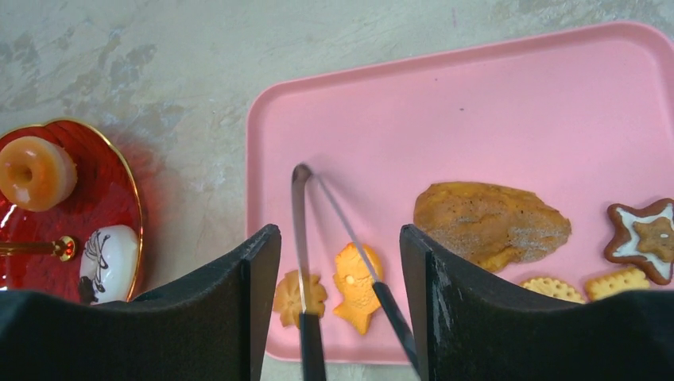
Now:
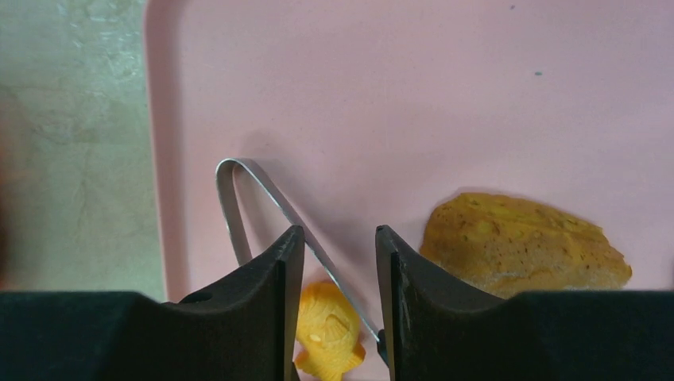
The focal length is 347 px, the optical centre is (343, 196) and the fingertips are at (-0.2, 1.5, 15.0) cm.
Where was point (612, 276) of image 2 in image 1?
[545, 218]
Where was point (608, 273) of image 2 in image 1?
[541, 216]
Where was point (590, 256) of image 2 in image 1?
[522, 205]
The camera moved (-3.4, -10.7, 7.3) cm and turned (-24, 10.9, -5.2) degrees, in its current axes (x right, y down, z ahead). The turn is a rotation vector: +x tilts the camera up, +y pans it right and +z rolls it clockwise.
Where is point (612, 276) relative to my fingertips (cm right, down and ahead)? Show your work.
In image 1: (545, 218)
Lens distortion: small
With the camera's turn undone = (545, 218) rotated by (24, -10.9, 5.2) degrees = (476, 87)
Parallax in y = 87 - 276 = -189 px
Pixels from centre = 87 - 196 = -109 px
Depth = (focal length × move down - pixels from centre × move ahead) / parallax = (347 × (-10.7) - (-109) × 7.3) / (-189) = (-3712.9 - (-795.7)) / (-189) = -2917.2 / (-189) = 15.4 cm
Right of the camera ≈ 12.1 cm
Down from the camera ≈ 3.6 cm
Offset = (right, down, depth) - fingertips = (12.1, 3.6, 15.4) - (-0.2, 1.5, 15.0) = (12.3, 2.1, 0.4) cm
If I closed now, would that point be between the fingertips? no
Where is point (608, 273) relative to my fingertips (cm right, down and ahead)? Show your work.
In image 1: (541, 216)
Lens distortion: small
With the camera's turn undone = (541, 216) rotated by (24, -10.9, 5.2) degrees = (473, 85)
Parallax in y = 85 - 273 = -188 px
Pixels from centre = 85 - 196 = -111 px
Depth = (focal length × move down - pixels from centre × move ahead) / parallax = (347 × (-10.7) - (-111) × 7.3) / (-188) = (-3712.9 - (-810.3)) / (-188) = -2902.6 / (-188) = 15.4 cm
Right of the camera ≈ 12.0 cm
Down from the camera ≈ 3.5 cm
Offset = (right, down, depth) - fingertips = (12.0, 3.5, 15.4) - (-0.2, 1.5, 15.0) = (12.2, 2.0, 0.4) cm
If I closed now, would that point be between the fingertips? no
